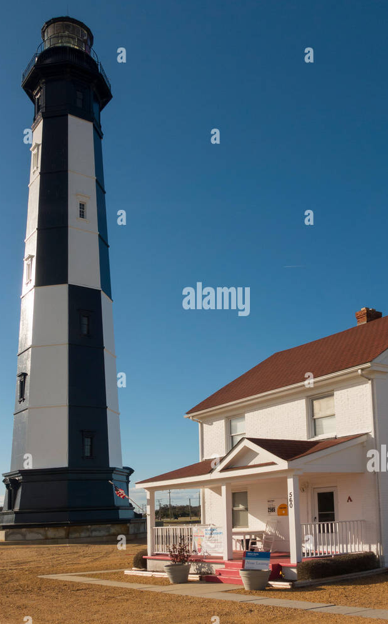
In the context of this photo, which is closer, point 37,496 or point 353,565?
point 353,565

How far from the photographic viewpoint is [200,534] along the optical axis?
19976 mm

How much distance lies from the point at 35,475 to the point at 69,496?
6.78ft

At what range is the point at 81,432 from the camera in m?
33.8

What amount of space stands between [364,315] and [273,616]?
15.2 m

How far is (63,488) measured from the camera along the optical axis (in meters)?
32.7

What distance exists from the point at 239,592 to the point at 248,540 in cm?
392

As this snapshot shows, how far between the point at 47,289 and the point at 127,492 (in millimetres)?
12107

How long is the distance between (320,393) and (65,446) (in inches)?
669

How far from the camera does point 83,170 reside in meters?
37.8

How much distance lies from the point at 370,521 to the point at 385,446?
213cm

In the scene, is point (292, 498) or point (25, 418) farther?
point (25, 418)

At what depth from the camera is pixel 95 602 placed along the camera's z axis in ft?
47.8

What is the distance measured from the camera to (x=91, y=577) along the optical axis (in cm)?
2035

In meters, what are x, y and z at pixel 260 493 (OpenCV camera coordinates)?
(2.21, 6.08, 21.68)

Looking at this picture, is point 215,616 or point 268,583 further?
point 268,583

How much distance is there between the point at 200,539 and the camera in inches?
784

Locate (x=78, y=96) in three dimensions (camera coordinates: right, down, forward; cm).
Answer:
(-694, -1295, 4001)

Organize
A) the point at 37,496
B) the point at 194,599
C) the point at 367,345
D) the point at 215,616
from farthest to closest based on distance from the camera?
the point at 37,496 > the point at 367,345 > the point at 194,599 > the point at 215,616

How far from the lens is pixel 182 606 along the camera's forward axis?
13.5 meters

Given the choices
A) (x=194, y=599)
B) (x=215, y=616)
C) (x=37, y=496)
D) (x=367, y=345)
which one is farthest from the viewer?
(x=37, y=496)

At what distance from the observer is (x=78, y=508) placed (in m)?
32.7

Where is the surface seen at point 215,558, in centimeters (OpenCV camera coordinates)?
(63, 728, 1912)
